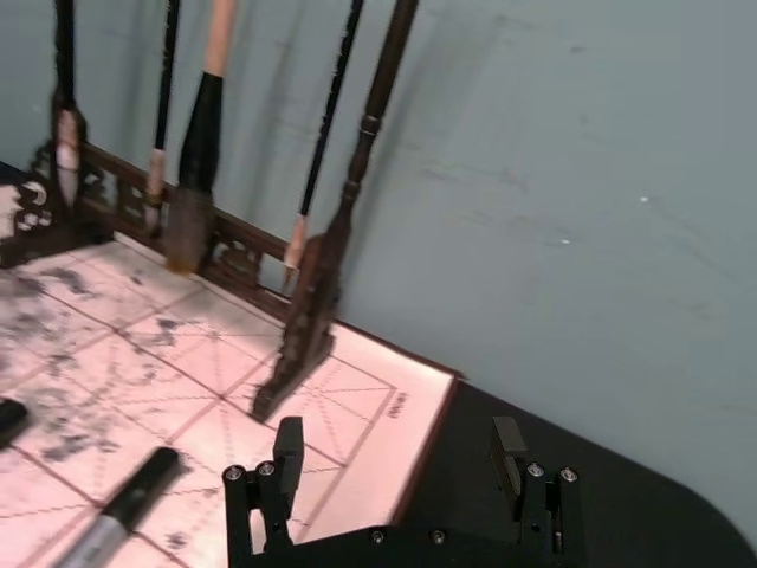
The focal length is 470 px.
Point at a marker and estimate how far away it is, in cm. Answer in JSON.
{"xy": [124, 510], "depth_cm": 22.9}
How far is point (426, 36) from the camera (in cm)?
35.5
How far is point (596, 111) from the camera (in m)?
0.338
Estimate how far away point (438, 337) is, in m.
0.433
